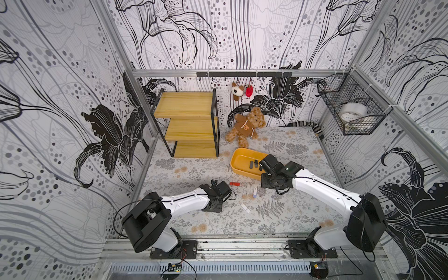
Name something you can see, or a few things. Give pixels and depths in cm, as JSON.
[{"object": "brown teddy bear", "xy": [246, 127], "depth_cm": 112.2}, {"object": "wooden shelf black frame", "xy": [187, 122], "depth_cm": 103.9}, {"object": "hanging red plush toy", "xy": [249, 90], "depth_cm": 95.9}, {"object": "small circuit board", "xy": [170, 267], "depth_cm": 72.8}, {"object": "black hook rail", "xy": [198, 74], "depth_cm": 92.0}, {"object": "black wire basket", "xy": [357, 106], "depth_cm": 72.6}]
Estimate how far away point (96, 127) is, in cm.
70.4
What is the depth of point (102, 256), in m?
0.75
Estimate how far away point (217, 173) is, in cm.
100.7
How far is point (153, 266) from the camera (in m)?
0.72
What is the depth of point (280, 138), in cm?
116.9
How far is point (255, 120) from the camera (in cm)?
110.2
